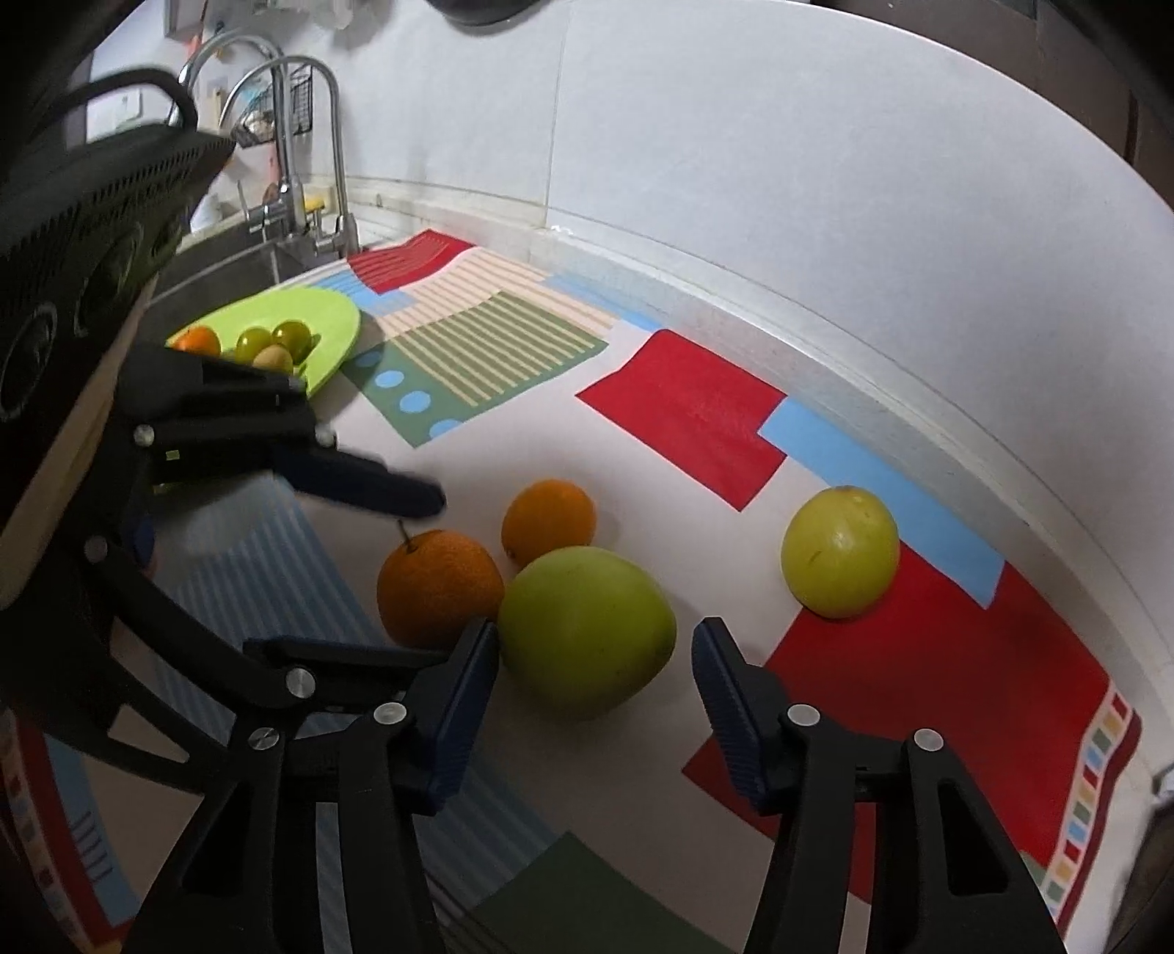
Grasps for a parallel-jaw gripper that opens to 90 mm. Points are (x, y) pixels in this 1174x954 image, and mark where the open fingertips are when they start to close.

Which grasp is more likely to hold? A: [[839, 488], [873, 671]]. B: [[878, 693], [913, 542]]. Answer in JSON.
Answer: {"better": "A", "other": "misses"}

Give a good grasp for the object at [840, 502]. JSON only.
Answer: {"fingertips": [[768, 511], [888, 622]]}

